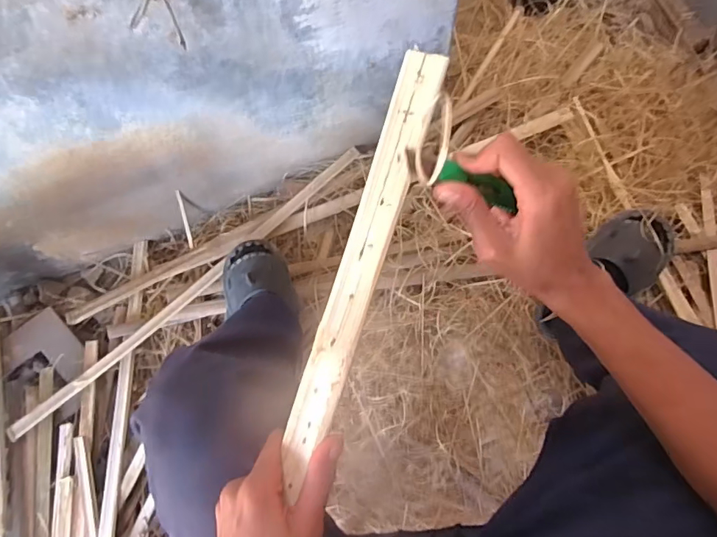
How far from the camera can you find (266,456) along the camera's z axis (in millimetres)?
363

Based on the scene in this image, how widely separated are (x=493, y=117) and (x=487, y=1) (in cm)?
36.8

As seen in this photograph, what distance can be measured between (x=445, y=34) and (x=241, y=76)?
352mm

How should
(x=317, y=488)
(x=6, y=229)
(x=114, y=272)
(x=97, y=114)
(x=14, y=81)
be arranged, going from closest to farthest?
(x=317, y=488)
(x=14, y=81)
(x=97, y=114)
(x=6, y=229)
(x=114, y=272)

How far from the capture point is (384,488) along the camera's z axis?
33.51 inches

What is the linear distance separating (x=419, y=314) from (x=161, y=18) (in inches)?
25.06

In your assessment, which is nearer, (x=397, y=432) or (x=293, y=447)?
(x=293, y=447)

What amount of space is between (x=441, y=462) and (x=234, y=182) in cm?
68.4

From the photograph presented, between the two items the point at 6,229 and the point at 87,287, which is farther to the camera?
the point at 87,287

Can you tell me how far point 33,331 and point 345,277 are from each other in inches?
36.01

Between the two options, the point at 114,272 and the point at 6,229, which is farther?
the point at 114,272

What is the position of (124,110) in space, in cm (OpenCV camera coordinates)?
(-35.8, -24.1, 73.3)

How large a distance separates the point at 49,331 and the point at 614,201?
1.157 metres

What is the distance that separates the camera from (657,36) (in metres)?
1.077

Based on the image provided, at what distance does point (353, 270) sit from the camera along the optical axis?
1.165 feet

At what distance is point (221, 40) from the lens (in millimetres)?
680

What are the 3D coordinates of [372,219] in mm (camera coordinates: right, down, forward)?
(10, -36, 353)

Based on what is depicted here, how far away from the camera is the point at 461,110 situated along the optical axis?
3.430 ft

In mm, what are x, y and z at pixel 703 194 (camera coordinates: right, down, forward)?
(659, -141, 916)

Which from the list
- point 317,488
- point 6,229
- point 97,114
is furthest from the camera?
point 6,229

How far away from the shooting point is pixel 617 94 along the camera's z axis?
3.316ft

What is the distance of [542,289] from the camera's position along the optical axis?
0.365 m

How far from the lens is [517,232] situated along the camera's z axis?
35.1 cm
